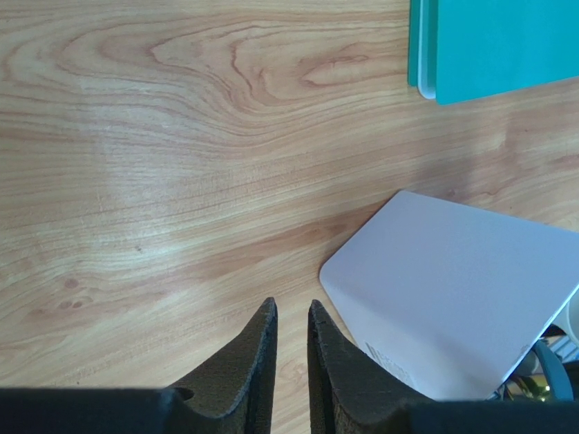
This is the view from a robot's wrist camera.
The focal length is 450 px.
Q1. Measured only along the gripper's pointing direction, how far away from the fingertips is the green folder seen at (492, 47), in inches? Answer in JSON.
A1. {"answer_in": 8.3}

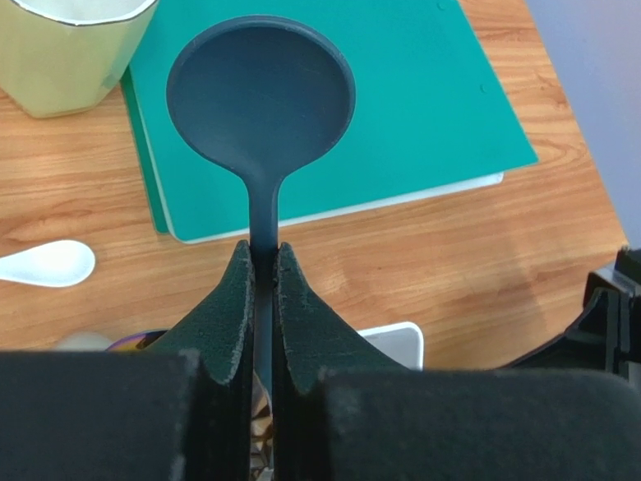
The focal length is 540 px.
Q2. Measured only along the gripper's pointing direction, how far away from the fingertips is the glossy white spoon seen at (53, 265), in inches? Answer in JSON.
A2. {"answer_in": 2.6}

